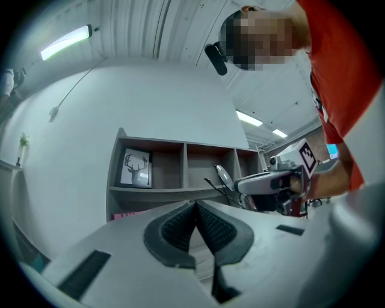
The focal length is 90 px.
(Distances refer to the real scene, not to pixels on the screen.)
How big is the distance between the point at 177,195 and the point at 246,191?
0.375m

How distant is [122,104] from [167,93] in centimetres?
39.7

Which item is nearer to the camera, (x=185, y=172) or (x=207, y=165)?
(x=185, y=172)

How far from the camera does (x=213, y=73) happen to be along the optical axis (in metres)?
1.255

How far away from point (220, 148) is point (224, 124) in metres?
0.393

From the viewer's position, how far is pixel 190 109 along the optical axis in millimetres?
728

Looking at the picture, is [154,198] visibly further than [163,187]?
No

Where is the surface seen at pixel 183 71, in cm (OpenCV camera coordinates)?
(-12.5, -113.3, 98.1)

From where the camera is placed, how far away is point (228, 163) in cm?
55.9

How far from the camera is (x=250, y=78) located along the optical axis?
4.514 ft

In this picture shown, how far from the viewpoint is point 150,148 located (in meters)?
0.452

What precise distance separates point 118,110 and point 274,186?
89.5 cm

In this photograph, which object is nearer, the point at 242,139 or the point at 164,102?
the point at 164,102

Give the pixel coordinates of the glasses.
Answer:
(224,177)

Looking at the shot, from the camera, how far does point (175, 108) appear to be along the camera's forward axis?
0.681 meters

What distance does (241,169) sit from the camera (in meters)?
0.649

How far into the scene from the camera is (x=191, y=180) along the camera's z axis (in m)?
0.509

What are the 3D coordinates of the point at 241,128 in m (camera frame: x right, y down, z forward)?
(0.520, -0.265, 0.872)
